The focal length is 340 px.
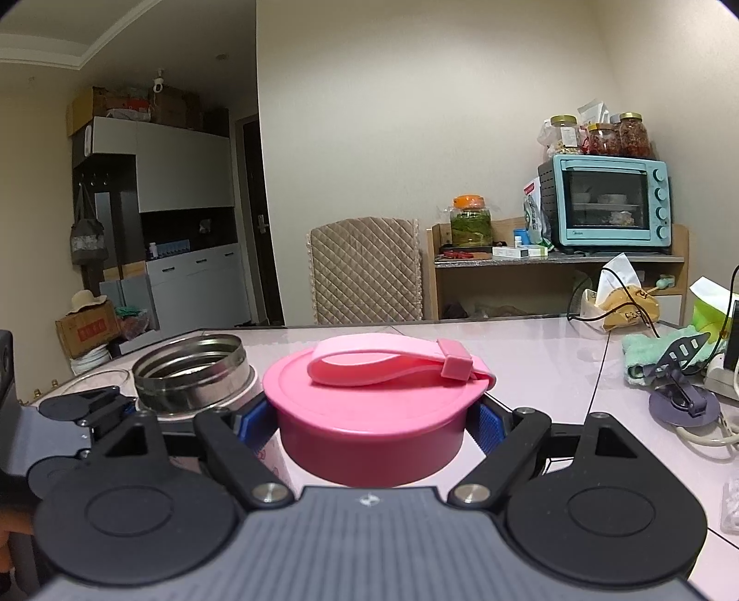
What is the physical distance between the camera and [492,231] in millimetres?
1202

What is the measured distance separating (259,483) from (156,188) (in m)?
2.608

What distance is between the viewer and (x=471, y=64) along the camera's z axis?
1.051 meters

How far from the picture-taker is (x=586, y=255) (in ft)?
2.826

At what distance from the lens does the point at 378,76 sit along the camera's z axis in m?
1.162

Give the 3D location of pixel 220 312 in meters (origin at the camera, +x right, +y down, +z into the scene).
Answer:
(-1.252, 0.007, 2.649)

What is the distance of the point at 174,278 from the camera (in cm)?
217.8

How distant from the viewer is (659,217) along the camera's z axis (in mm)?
783

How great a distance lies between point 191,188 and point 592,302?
2743mm

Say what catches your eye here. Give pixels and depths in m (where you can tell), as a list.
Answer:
- oven shelf (605, 208): 0.890 m
- chair (365, 270): 1.254 m
- green cloth (651, 356): 0.288 m
- phone stand (684, 388)
- jar (193, 370)

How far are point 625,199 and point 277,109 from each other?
4.704 ft

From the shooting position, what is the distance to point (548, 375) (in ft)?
1.199

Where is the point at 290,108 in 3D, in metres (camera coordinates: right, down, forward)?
(-0.359, -0.893, 1.294)

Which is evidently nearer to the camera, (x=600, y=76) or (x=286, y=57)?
(x=600, y=76)

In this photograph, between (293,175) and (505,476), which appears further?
(293,175)

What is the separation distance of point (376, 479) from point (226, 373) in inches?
4.17

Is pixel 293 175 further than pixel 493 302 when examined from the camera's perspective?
Yes

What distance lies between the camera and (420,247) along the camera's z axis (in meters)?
1.258
